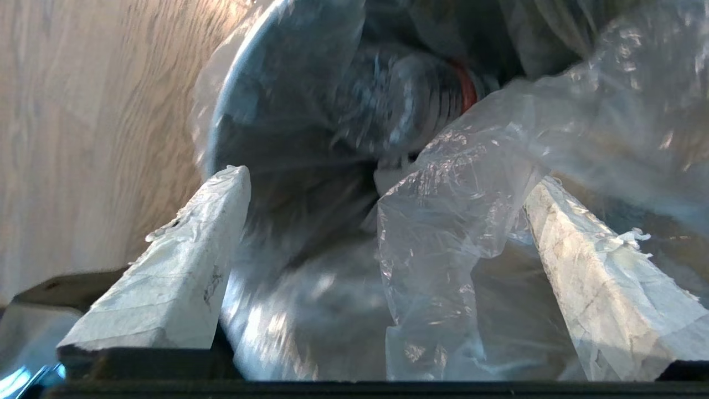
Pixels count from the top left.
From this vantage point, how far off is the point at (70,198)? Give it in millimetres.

652 mm

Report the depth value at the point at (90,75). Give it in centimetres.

55.7 cm

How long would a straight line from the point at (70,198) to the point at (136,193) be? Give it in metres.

0.177 m

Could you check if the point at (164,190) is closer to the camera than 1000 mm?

yes

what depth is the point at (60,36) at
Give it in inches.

22.1 in

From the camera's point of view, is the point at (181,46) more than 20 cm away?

yes

